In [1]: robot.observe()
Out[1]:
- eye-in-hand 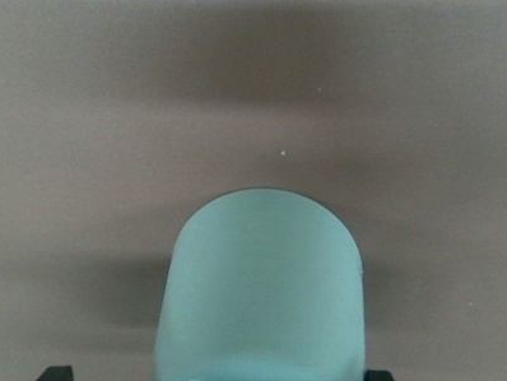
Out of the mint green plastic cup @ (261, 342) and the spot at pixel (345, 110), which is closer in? mint green plastic cup @ (261, 342)
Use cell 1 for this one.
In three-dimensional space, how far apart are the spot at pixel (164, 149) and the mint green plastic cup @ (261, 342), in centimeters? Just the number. 8.4
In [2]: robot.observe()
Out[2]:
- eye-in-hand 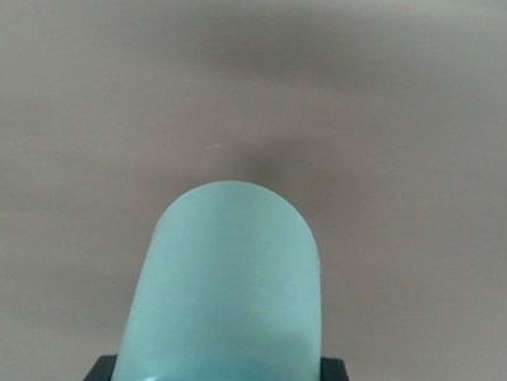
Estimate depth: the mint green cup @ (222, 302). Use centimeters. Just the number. 13.1
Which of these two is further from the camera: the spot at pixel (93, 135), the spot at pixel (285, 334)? spot at pixel (93, 135)
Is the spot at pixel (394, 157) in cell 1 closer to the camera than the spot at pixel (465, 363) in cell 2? Yes
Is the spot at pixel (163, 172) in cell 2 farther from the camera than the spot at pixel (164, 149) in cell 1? Yes
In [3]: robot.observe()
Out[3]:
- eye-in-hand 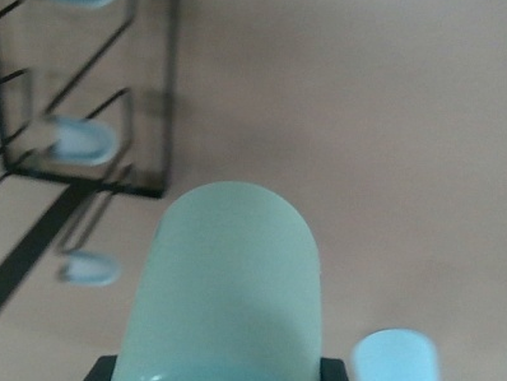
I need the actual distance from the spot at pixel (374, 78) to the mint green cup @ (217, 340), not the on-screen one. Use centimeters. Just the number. 25.8
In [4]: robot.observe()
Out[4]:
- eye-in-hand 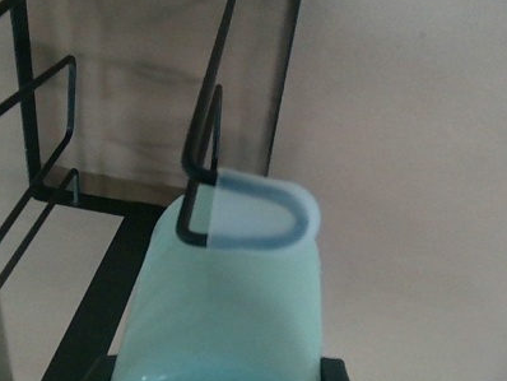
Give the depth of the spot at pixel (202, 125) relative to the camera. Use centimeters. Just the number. 15.5
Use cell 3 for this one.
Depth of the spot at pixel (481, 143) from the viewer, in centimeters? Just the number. 35.3
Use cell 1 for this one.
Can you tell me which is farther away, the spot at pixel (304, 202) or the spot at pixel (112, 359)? spot at pixel (112, 359)
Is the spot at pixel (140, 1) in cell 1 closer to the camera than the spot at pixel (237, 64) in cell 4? Yes
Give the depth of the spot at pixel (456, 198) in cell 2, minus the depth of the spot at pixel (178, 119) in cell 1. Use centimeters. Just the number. 14.9
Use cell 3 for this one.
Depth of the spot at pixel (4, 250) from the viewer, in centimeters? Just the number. 44.1
